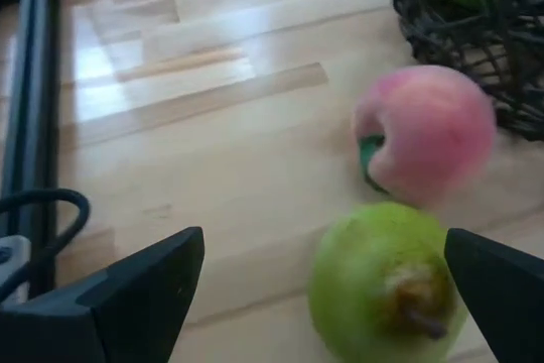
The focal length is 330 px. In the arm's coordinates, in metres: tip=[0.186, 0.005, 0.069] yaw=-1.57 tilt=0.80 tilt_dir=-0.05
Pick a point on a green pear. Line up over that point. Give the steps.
Green pear: at (385, 282)
Going straight down, the gripper lands at: (316, 264)
Offset right in the picture: about 0.024 m
Offset up in the picture: about -0.011 m
Picture right, in the arm's axes = (cos(yaw), sin(yaw)) = (cos(-1.57), sin(-1.57)) = (0.001, -1.000)
Picture up, in the arm's axes = (-sin(yaw), cos(yaw)) = (1.000, 0.001)
Move = offset right * picture right + offset up * picture up = 0.024 * (0.001, -1.000) + (-0.011) * (1.000, 0.001) = (-0.011, -0.024) m
New position = tip + move = (0.186, 0.005) + (-0.011, -0.024) = (0.175, -0.019) m
Length of the move = sqrt((-0.011)^2 + (-0.024)^2) = 0.026 m
Lined up to begin with (within 0.02 m)? 0.026 >= 0.02, so no
